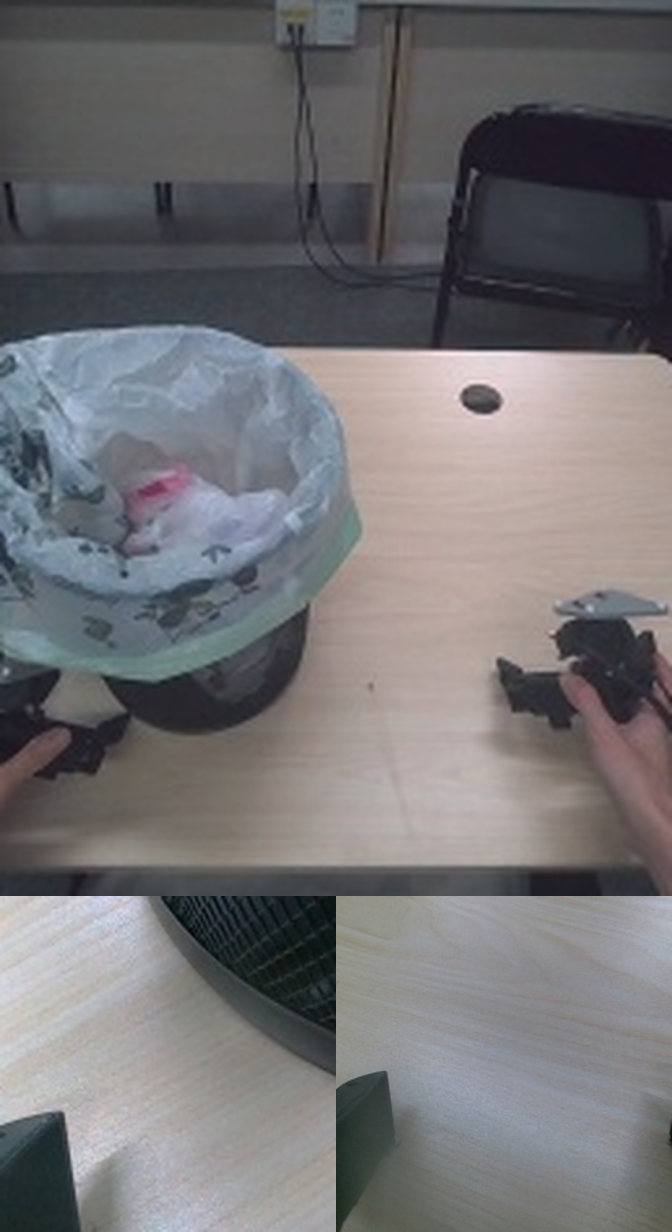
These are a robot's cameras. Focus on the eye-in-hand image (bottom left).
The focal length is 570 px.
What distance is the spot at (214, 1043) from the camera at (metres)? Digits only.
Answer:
0.112
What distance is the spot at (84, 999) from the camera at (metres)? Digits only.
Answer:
0.123
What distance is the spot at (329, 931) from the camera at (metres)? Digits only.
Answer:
0.076
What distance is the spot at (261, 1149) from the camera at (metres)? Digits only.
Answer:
0.101
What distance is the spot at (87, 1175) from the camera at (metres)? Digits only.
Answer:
0.105
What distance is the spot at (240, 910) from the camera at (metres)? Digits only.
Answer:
0.087
